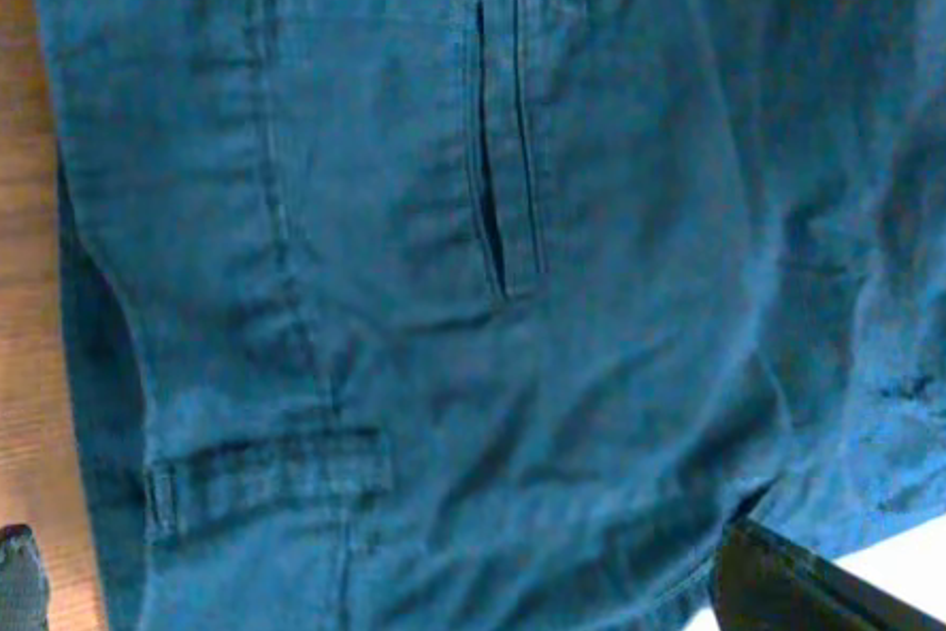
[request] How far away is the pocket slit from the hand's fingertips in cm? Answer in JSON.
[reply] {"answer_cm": 11.5}
